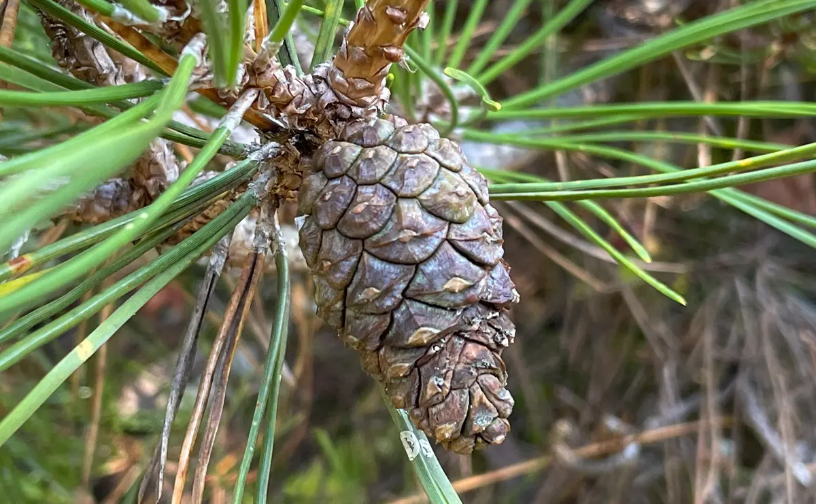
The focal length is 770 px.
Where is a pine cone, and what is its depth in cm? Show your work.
Location: (413, 276)
Endpoints: (358, 121), (477, 447)
Size in the image = √((477 - 358)² + (447 - 121)²) = 347 px
True size ≈ 6.0 cm
Depth = focal length × true size / size in the image = 770 × 6.0 / 347 = 13.3 cm
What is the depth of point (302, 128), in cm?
14.4
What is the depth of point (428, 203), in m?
0.13
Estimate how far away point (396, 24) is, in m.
0.12
